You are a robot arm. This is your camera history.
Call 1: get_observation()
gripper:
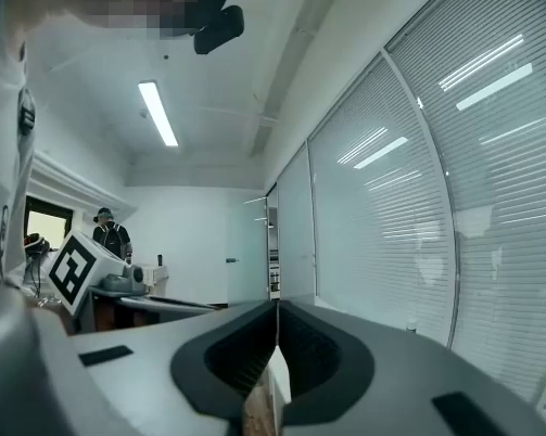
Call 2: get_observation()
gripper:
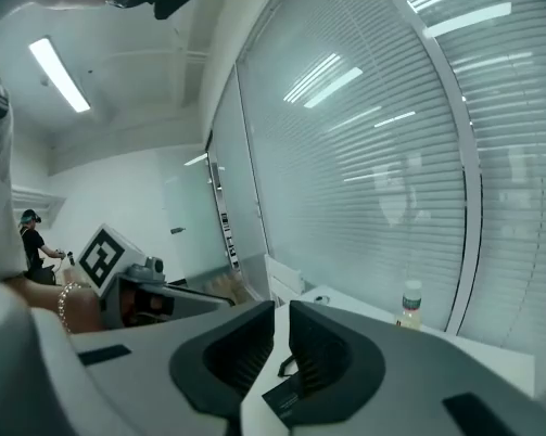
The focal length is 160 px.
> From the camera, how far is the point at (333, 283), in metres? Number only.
0.67
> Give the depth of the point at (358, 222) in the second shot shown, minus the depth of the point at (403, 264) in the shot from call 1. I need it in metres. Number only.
-0.11
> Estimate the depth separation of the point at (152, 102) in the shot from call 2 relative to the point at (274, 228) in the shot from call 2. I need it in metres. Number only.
1.39
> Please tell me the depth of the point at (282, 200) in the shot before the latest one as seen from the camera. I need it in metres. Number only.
2.44
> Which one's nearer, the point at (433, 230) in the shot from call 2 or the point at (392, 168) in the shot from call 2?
point at (433, 230) in the shot from call 2
